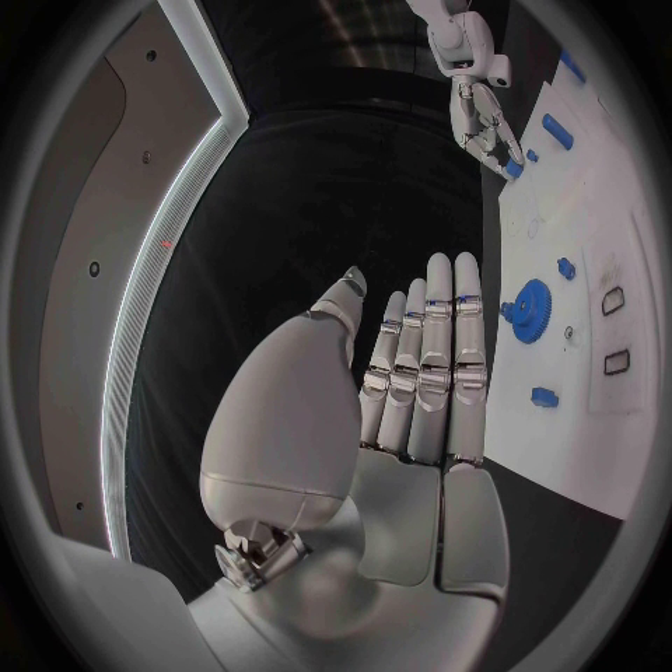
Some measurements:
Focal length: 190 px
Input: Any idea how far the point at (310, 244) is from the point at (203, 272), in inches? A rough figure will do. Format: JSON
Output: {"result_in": 21}
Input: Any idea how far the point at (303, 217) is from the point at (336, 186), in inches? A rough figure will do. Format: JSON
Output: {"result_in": 7}
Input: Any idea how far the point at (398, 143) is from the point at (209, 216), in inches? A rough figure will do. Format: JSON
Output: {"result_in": 42}
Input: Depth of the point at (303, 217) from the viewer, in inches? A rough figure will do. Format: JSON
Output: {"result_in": 28}
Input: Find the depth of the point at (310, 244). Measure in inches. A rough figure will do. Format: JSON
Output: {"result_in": 27}
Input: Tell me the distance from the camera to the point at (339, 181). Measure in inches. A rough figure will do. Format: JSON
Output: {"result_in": 29}
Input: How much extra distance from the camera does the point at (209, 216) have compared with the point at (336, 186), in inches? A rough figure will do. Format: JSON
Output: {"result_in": 5}
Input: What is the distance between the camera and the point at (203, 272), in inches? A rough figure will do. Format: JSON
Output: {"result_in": 30}
